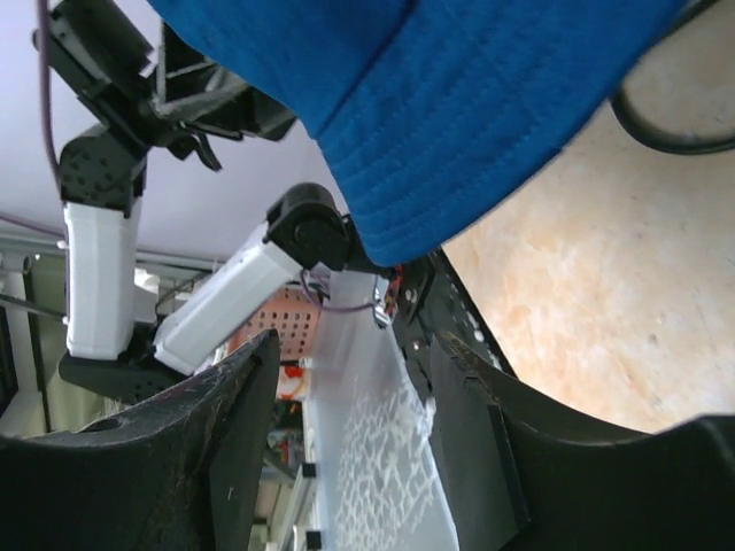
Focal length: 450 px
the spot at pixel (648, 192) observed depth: 215 mm
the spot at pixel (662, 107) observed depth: 213 mm
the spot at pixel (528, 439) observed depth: 67 mm
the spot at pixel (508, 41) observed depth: 89 mm
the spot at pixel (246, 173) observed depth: 758 mm
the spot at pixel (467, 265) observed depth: 379 mm
